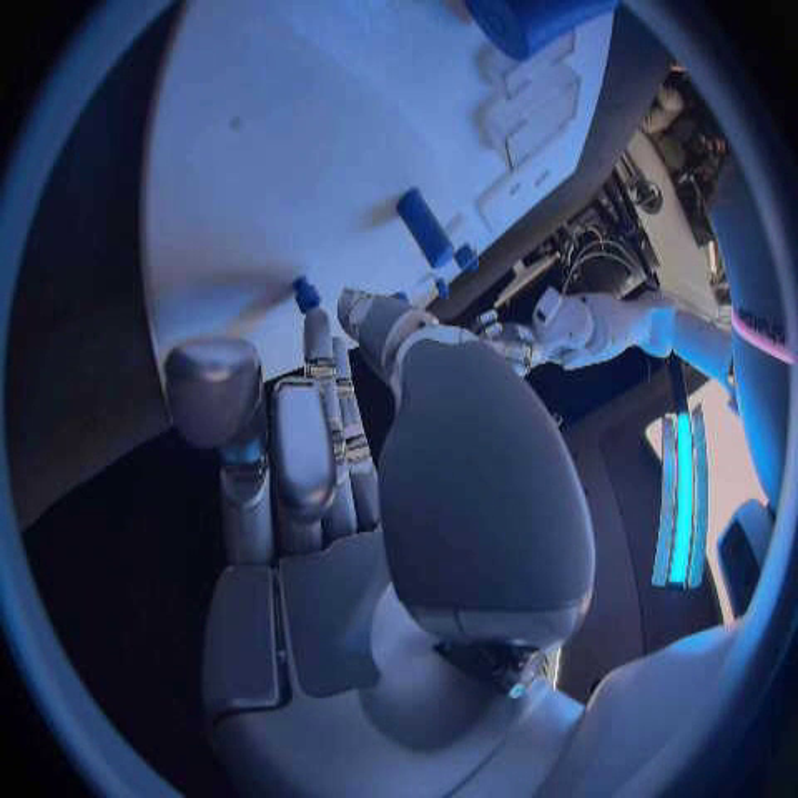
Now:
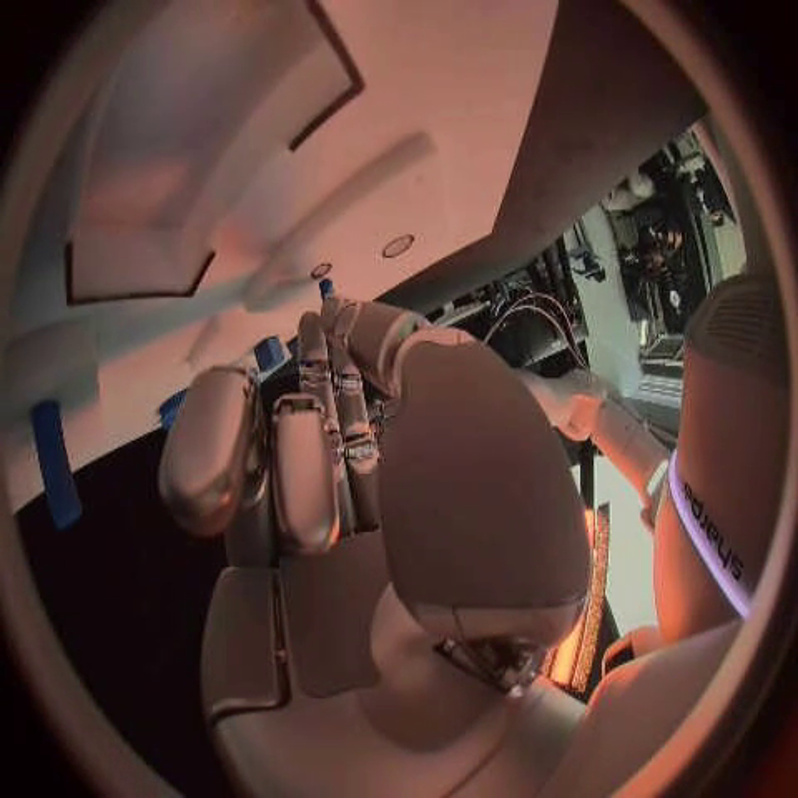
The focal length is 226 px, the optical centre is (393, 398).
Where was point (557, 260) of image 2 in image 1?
[618, 192]
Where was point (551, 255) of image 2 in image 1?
[611, 188]
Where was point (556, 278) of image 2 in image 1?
[621, 211]
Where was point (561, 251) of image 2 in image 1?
[618, 183]
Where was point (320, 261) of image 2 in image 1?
[516, 183]
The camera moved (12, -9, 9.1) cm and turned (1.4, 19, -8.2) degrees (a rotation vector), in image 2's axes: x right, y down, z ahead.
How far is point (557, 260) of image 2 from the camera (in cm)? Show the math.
In image 1: (618, 192)
Lens distortion: too large to triangulate
Depth ≈ 47.5 cm
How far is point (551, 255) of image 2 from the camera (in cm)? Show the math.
In image 1: (611, 188)
Lens distortion: too large to triangulate
Depth ≈ 47.1 cm
